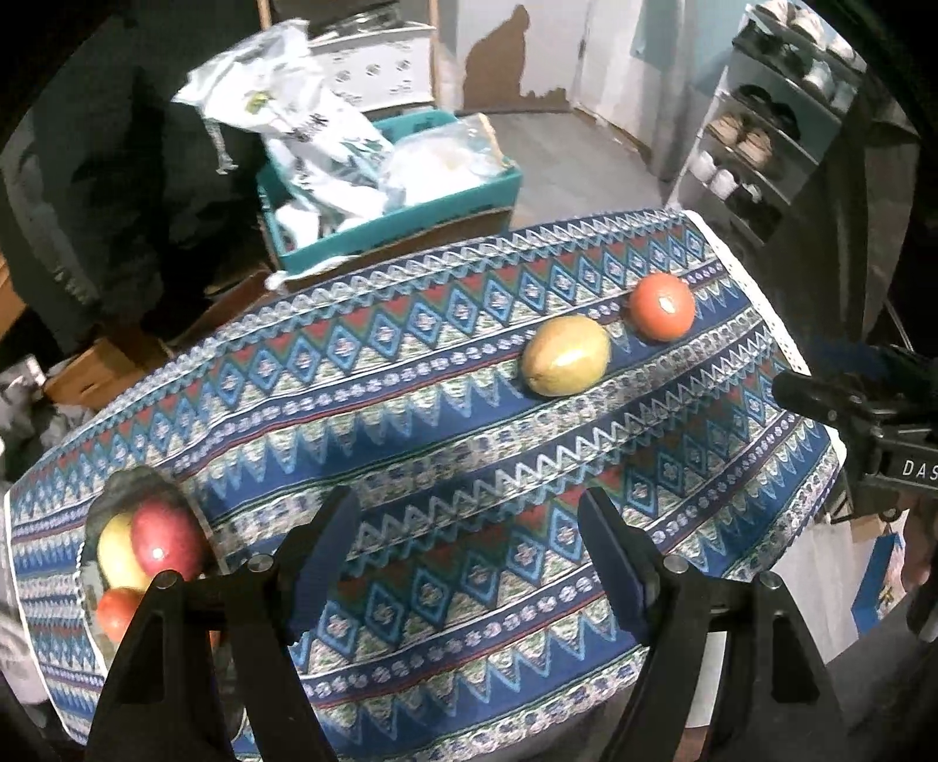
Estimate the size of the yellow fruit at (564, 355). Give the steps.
Actual size ≈ 5.8 cm
Edges: (560, 317), (570, 394)
Size in pixels = √((570 − 560)² + (394 − 317)²) = 78 px
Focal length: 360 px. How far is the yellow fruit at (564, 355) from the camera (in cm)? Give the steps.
Distance = focal length × actual size ÷ size in pixels = 360 × 5.8 ÷ 78 = 26.8 cm
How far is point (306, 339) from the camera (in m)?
0.283
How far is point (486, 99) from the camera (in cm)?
119.0
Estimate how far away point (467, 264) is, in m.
0.317
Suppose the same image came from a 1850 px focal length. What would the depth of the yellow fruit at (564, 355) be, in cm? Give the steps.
Distance = focal length × actual size ÷ size in pixels = 1850 × 5.8 ÷ 78 = 137.6 cm
